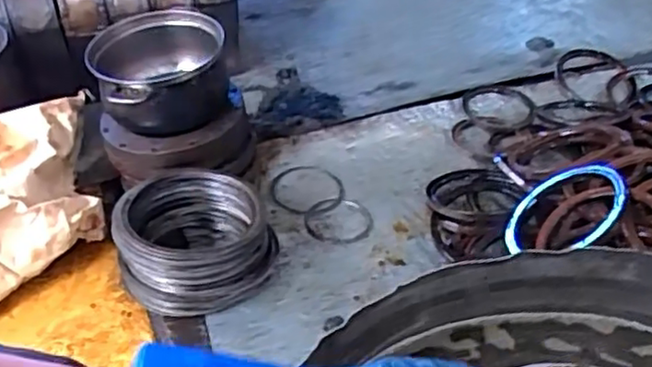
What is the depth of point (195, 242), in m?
0.966
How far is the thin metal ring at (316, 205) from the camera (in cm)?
123.4
